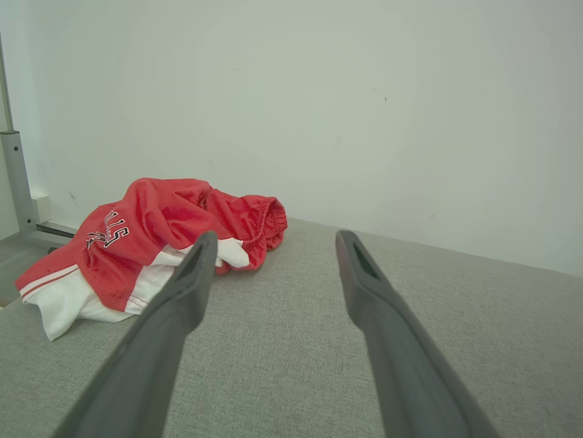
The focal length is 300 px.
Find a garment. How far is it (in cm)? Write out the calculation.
Position in the image: (150, 237)
Edges: (19, 292), (269, 197)
Apparent size = sqrt((269 - 19)^2 + (292 - 197)^2) = 267 px
Actual size ≈ 27.9 cm
Distance from the camera = focal length * actual size / apparent size = 300 * 27.9 / 267 = 31.3 cm
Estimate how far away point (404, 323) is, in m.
0.07
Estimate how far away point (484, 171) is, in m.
0.65
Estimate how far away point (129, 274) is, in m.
0.28
